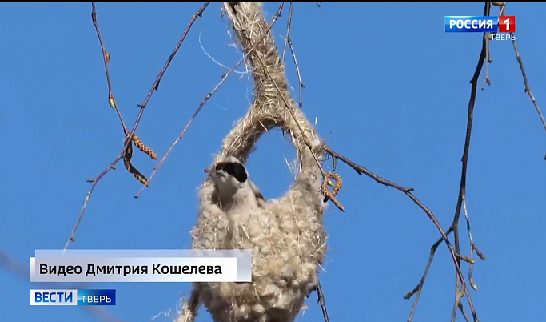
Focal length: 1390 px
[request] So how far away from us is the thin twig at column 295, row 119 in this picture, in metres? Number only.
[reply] 0.75
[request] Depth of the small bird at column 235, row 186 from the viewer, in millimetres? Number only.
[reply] 827
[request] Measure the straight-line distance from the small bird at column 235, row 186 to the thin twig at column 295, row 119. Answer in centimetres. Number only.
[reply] 9
